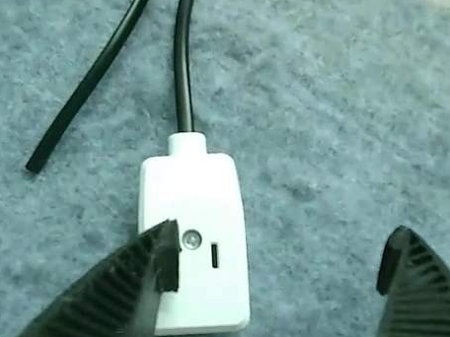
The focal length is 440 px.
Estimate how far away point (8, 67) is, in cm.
16.8
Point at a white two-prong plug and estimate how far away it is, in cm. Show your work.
Location: (189, 186)
Edge pixels: (185, 133), (199, 333)
Size in the image = √((199 - 185)² + (333 - 133)²) = 200 px
Physical size ≈ 6.1 cm
Distance from the camera = focal length × physical size / size in the image = 440 × 6.1 / 200 = 13.4 cm
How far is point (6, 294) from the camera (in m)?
0.151
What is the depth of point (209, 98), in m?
0.173
